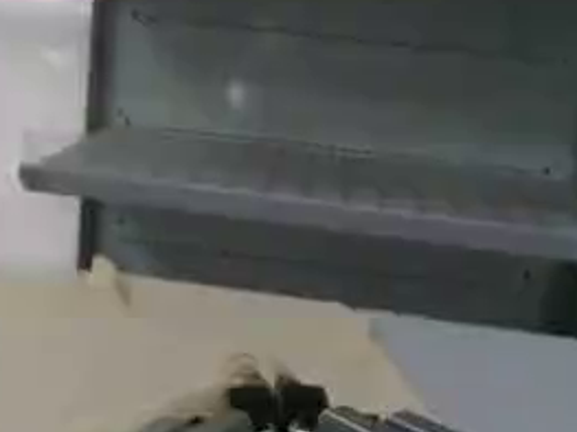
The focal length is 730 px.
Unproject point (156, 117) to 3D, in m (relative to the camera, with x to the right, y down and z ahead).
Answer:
(-0.252, -0.187, 1.383)

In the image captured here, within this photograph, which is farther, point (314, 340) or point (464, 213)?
point (464, 213)

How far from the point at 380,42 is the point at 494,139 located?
0.876ft

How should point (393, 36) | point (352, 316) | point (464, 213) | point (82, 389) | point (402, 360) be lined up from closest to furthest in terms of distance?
point (82, 389)
point (402, 360)
point (352, 316)
point (464, 213)
point (393, 36)

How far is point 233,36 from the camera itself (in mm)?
1331

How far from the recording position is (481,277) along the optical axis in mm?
1358

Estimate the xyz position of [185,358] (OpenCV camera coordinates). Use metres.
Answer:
(-0.057, 0.078, 0.393)

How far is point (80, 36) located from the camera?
60.21 inches

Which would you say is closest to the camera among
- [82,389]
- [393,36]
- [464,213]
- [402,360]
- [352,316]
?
[82,389]

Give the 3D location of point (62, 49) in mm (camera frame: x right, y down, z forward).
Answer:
(-485, -355, 1544)

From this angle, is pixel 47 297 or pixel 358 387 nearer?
pixel 358 387

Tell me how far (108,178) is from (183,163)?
0.486 ft

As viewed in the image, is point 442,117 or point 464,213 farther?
point 442,117

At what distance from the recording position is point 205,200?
1.028m

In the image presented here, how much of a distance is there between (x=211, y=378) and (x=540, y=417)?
171 mm

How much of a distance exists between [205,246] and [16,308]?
974mm

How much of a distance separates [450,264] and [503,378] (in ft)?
3.156

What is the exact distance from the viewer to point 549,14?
1268mm

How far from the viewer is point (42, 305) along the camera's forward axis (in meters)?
0.438

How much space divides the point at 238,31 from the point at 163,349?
1.015m

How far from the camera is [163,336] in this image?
0.418 metres

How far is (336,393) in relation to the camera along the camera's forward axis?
14.63 inches

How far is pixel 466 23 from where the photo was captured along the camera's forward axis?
4.213 feet
